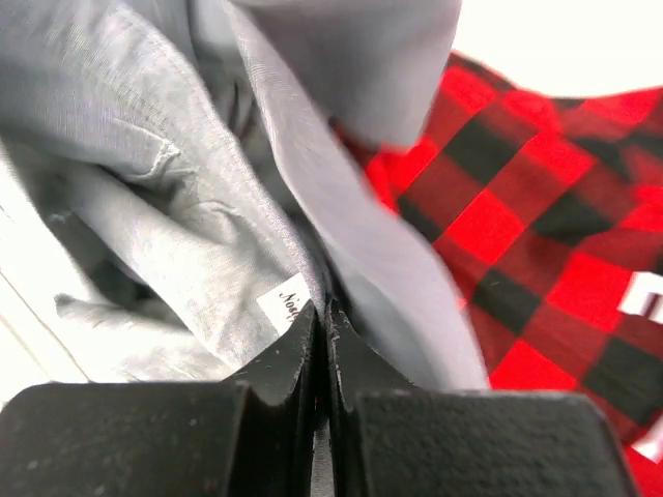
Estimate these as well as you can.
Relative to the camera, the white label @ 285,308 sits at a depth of 6.1 inches.
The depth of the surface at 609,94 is 13.4 inches.
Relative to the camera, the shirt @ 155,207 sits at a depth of 7.2 inches.
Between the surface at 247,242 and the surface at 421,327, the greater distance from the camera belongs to the surface at 247,242.
